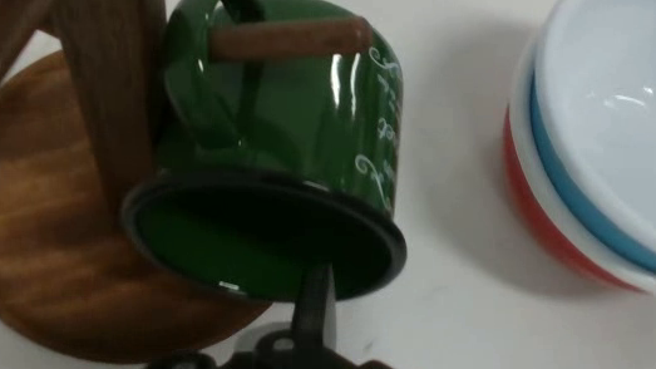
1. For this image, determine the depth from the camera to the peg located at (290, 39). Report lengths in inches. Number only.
8
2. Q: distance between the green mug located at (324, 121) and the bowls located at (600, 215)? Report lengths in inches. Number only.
5
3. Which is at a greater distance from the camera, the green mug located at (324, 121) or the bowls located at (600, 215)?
bowls
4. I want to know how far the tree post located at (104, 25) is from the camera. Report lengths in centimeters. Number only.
19
